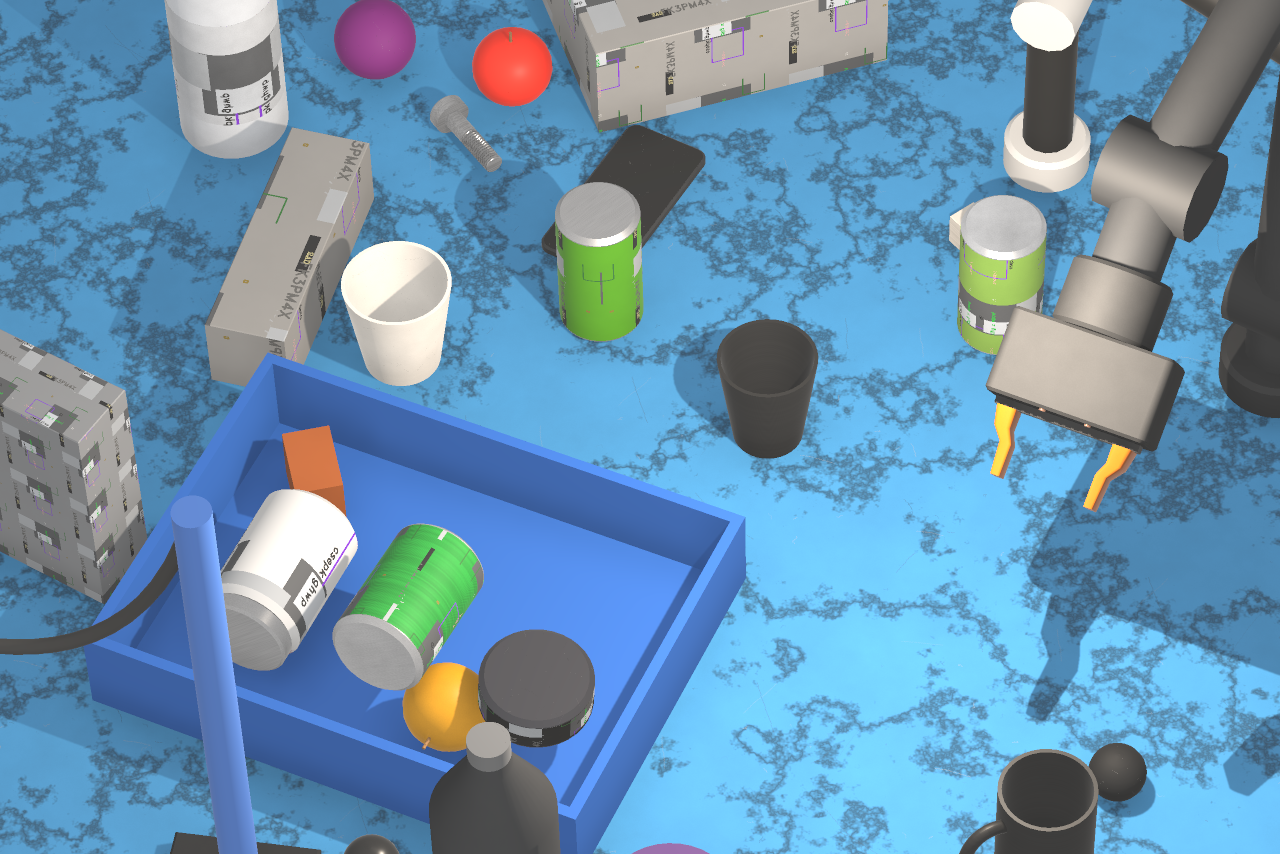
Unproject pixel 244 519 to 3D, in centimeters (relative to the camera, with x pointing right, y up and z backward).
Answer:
(-30.2, -7.1, -418.5)

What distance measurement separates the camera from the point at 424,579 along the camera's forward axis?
4.003m

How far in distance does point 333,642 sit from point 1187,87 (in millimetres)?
749

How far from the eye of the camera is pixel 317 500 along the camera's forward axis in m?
4.096

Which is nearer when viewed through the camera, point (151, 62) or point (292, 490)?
point (292, 490)

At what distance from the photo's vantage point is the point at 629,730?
3973 millimetres

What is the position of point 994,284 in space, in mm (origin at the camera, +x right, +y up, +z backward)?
(272, 109, -4205)

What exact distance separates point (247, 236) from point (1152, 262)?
2.665ft

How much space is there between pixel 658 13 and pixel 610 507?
466mm

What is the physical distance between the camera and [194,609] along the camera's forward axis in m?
3.704

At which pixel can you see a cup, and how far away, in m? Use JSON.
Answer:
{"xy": [767, 385], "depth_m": 4.231}

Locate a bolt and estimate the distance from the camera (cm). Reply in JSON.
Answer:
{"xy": [457, 123], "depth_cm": 441.1}

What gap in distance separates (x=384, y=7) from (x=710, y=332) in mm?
398

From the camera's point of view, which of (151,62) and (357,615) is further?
(151,62)

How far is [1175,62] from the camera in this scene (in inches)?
175.84

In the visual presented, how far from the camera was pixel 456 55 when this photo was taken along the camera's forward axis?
4.488m

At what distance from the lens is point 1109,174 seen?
3.815 metres

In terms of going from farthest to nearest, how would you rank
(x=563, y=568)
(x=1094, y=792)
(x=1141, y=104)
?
1. (x=1141, y=104)
2. (x=563, y=568)
3. (x=1094, y=792)

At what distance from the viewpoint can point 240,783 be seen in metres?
3.867
